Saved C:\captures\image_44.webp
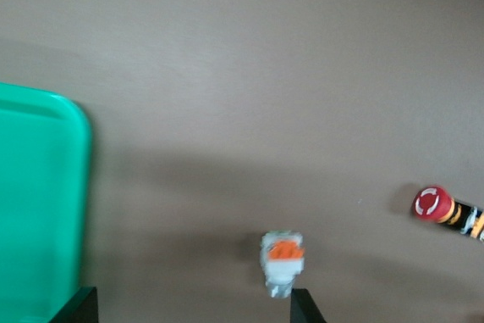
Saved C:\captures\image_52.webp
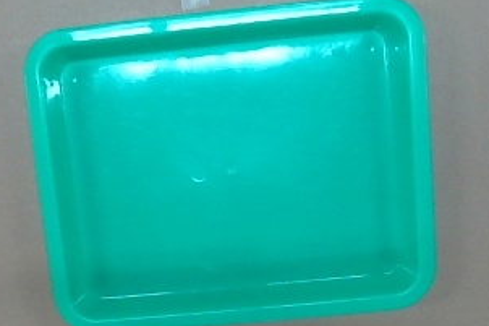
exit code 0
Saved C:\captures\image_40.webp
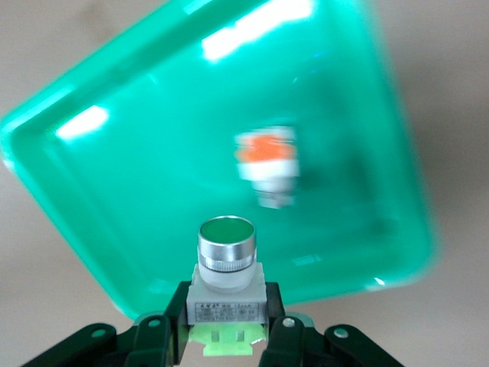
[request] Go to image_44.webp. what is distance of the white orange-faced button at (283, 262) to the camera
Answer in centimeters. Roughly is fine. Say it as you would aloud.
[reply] Thirty-five centimetres.
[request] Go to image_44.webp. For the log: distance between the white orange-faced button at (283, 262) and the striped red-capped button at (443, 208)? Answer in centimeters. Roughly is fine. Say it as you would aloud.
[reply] Eighteen centimetres.
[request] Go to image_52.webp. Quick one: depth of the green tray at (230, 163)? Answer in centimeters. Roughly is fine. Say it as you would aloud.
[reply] Fifty-six centimetres.
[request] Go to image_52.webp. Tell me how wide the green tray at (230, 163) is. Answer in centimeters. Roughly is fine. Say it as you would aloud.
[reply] Thirty-three centimetres.
